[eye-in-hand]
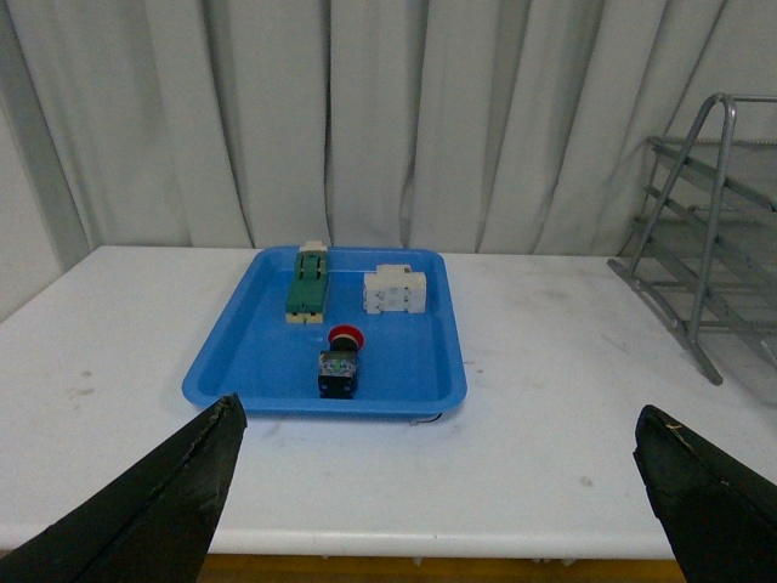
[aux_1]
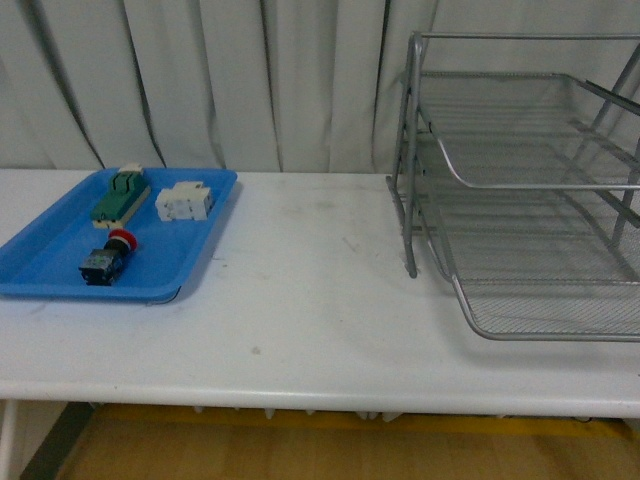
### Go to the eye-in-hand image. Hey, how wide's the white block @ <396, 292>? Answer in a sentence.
Width-wise, the white block @ <396, 292> comes in at 8 centimeters.

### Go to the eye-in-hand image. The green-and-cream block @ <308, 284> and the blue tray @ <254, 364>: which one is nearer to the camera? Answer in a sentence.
For the green-and-cream block @ <308, 284> versus the blue tray @ <254, 364>, closer to the camera is the blue tray.

